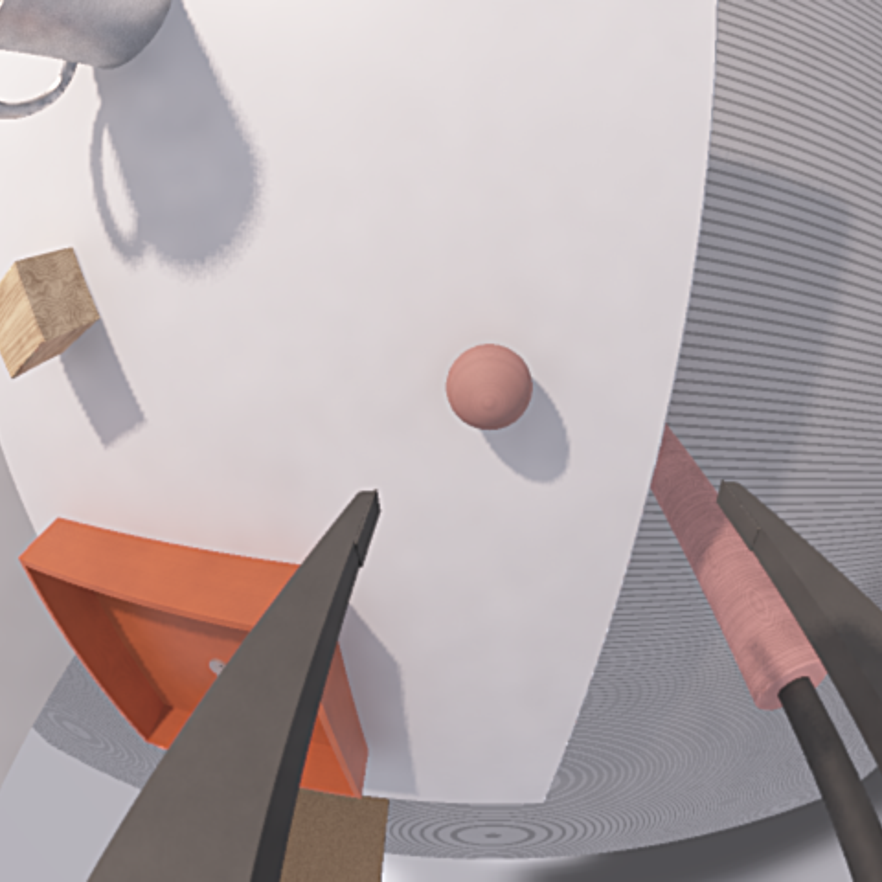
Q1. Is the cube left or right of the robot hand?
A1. left

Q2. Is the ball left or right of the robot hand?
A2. left

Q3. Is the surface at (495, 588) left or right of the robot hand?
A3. left

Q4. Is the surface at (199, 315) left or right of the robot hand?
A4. left

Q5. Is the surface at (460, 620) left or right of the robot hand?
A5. left

